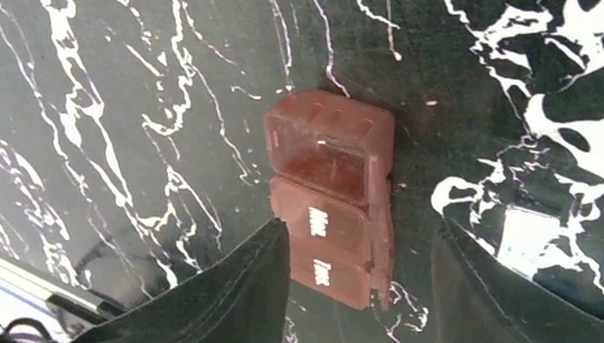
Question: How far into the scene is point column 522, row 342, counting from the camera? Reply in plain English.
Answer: Roughly 6.8 cm.

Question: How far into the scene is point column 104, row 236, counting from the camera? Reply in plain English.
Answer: Roughly 38.6 cm.

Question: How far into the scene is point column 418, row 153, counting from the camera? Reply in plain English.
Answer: Roughly 18.6 cm.

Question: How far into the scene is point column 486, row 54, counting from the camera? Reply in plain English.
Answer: Roughly 14.9 cm.

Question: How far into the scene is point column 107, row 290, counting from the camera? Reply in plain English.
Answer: Roughly 45.1 cm.

